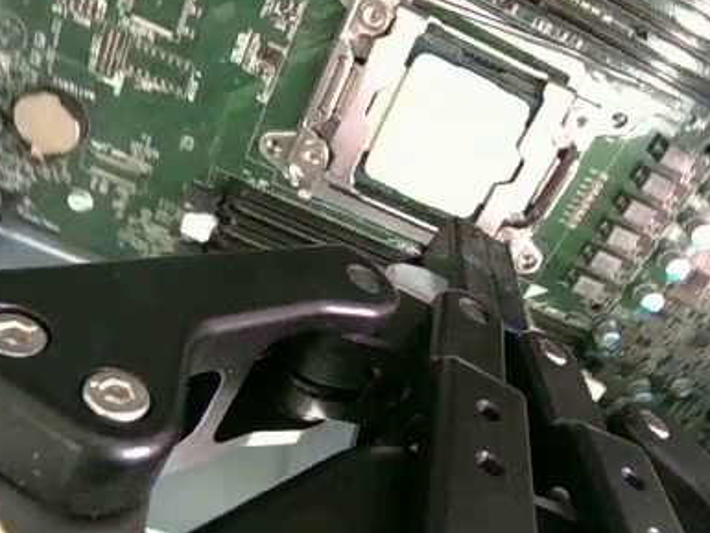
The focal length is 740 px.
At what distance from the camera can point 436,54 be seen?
216mm

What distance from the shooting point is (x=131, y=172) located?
247 mm

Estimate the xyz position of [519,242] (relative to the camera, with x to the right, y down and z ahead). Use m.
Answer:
(0.055, -0.008, 0.242)

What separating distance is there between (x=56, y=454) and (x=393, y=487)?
0.114 feet

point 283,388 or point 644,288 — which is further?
point 644,288

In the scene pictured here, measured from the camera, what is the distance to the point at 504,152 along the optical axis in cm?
22.6

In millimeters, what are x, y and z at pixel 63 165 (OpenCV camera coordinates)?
(-94, -33, 248)

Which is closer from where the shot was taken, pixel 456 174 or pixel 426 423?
pixel 426 423

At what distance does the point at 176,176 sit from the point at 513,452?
187mm

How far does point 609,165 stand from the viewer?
23.2cm

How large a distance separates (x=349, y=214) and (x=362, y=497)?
0.175 meters

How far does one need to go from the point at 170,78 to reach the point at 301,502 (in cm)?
18.4

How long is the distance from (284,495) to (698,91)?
19.6 centimetres

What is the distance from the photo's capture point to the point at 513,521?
0.072 meters

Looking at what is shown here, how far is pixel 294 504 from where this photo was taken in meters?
0.073

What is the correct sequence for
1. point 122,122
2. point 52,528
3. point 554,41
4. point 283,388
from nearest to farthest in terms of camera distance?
point 52,528
point 283,388
point 554,41
point 122,122

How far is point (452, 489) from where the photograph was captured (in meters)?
0.073

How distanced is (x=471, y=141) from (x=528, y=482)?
15.8 cm

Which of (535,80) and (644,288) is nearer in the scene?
(535,80)

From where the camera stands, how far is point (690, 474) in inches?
4.00

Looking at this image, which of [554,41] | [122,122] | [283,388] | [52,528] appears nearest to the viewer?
[52,528]

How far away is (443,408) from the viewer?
0.088m

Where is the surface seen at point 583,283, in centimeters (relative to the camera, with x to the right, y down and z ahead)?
(7.8, 0.6, 24.6)
